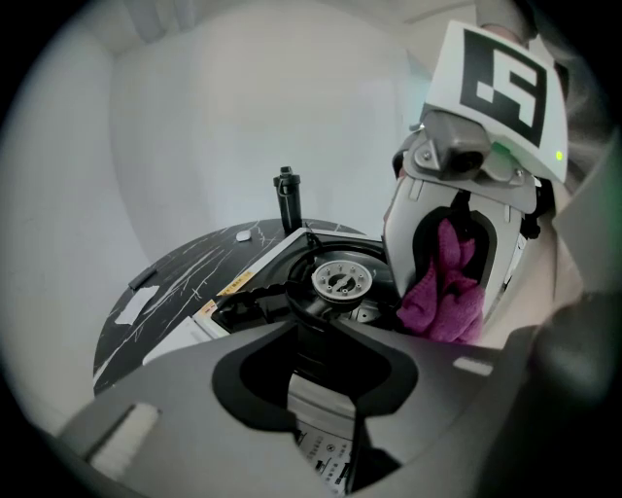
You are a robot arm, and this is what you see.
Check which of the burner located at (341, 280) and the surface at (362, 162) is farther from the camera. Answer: Farther: the surface at (362, 162)
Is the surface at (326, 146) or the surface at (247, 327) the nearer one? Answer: The surface at (247, 327), I think.
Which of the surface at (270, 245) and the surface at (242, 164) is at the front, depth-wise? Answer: The surface at (270, 245), by the look of it.
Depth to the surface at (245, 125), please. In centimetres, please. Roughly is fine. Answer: 61 centimeters.
